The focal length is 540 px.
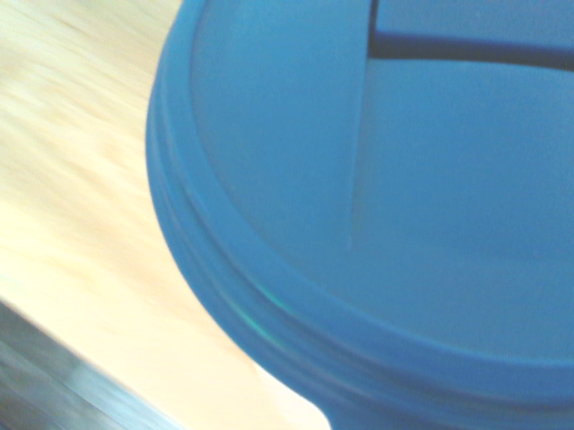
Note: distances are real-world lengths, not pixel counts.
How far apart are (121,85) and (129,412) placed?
92.3 centimetres

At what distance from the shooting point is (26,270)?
35.5 cm

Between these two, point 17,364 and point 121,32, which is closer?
point 121,32

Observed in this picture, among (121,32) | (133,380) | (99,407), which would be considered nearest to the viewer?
(133,380)

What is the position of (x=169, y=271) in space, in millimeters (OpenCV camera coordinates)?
(-80, 42, 365)

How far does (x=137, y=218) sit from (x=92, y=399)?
916 millimetres

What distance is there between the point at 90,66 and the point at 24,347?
954 mm

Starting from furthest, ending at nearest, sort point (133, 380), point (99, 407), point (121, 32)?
point (99, 407)
point (121, 32)
point (133, 380)

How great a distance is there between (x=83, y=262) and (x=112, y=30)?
0.598 ft

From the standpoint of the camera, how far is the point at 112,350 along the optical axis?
346mm

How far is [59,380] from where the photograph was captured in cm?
115.3

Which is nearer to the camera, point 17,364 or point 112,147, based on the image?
point 112,147

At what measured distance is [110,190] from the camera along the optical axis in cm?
37.9

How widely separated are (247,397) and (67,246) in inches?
6.07

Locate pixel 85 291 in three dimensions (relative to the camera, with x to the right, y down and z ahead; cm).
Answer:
(-13.1, 5.3, 35.5)

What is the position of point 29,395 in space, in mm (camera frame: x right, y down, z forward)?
(-537, 385, 1138)

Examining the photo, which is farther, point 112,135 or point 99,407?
point 99,407

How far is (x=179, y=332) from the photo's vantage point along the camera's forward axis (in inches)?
13.96

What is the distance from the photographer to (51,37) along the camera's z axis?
1.354 feet

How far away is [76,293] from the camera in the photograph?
13.95 inches

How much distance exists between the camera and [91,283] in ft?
1.173

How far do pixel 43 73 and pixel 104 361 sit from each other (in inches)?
8.39

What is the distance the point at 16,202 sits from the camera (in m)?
0.369
